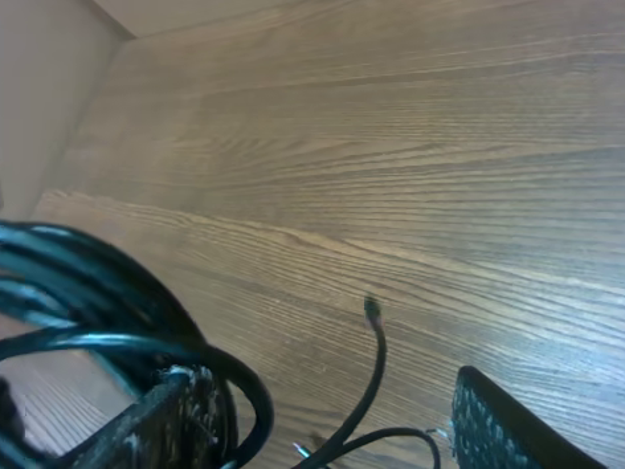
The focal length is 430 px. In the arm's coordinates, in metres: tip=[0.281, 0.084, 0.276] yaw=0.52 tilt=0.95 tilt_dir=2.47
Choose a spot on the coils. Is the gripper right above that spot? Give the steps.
Coils: pixel (45, 276)
Spot straight below the gripper: (514, 415)
Gap right in the image ~ -0.061 m
Gap up in the image ~ 0.024 m
Image right, in the arm's axes = (cos(yaw), sin(yaw)) = (cos(0.52), sin(0.52)) = (0.868, 0.497)
Image up, in the arm's axes = (-sin(yaw), cos(yaw)) = (-0.497, 0.868)
Move = gap right * image right + gap up * image up = -0.061 * (0.868, 0.497) + 0.024 * (-0.497, 0.868) = (-0.065, -0.009) m
New position = tip + move = (0.281, 0.084) + (-0.065, -0.009) = (0.216, 0.075) m
Length of the move = sqrt((-0.065)**2 + (-0.009)**2) = 0.066 m
Lined up (within 0.02 m)? 0.066 >= 0.02, so no
